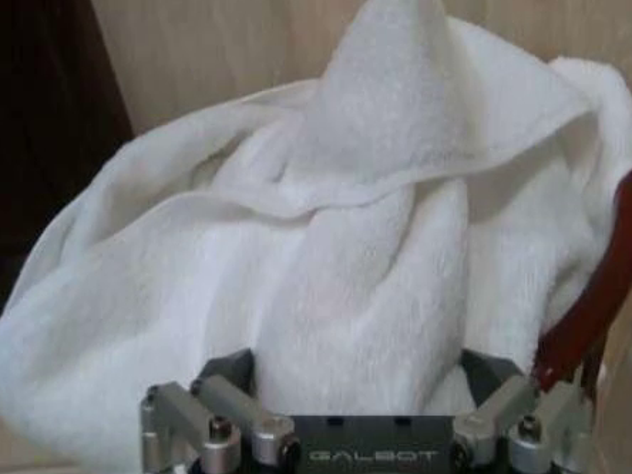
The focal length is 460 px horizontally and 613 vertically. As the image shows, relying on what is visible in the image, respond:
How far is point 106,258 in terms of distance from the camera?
0.802ft

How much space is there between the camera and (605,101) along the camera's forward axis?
280mm

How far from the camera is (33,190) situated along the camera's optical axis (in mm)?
614

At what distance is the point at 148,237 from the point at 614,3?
1.196ft

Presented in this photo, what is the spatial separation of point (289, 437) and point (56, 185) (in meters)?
0.587

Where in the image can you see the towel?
[346, 234]

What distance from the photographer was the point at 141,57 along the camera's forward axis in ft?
1.317

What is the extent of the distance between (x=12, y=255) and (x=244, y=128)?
0.526 metres

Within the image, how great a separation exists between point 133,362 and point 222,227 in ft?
0.227

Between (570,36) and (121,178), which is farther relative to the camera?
(570,36)

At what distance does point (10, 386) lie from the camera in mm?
222

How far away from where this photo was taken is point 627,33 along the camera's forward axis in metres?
0.353

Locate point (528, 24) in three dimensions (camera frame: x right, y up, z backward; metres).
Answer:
(0.172, 0.129, -0.358)

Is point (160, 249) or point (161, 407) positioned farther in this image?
point (160, 249)

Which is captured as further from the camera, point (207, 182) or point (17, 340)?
point (207, 182)

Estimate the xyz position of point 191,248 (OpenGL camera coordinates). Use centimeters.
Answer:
(-6.8, -0.4, -25.6)

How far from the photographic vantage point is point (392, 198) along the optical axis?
0.223m

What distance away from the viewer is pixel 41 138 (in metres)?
0.573
